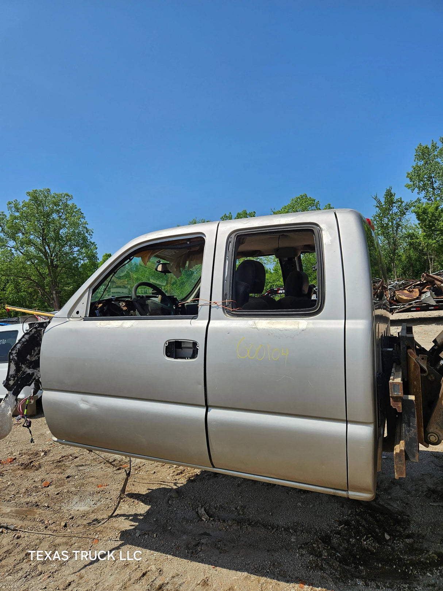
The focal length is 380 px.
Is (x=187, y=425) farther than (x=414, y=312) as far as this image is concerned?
No

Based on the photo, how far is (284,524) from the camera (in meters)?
3.20

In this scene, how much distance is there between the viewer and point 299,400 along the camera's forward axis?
2232 mm

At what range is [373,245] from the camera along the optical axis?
2.86 meters

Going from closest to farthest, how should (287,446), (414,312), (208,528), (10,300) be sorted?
(287,446) → (208,528) → (414,312) → (10,300)

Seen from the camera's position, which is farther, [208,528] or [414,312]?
[414,312]

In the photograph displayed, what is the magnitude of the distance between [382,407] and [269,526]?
5.11ft

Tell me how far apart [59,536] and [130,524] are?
0.57m

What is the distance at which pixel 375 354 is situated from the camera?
7.39 feet

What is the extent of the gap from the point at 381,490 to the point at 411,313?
14713 millimetres

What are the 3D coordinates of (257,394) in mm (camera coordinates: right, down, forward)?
(223, 609, 2338)

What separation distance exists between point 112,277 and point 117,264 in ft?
0.57

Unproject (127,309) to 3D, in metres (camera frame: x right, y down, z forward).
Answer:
(-0.92, 0.13, 3.72)

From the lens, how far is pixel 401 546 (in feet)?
9.24

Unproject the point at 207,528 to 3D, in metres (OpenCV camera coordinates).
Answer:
(-0.12, 1.96, 3.20)

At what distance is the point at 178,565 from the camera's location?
274cm

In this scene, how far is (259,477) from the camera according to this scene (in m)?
2.46

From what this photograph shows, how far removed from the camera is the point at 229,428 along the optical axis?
96.0 inches

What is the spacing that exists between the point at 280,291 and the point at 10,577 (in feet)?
10.3

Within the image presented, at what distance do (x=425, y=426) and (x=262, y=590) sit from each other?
4.97 feet

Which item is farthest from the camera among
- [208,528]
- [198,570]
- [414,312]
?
[414,312]

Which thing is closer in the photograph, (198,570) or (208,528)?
(198,570)

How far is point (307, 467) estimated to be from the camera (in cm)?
227
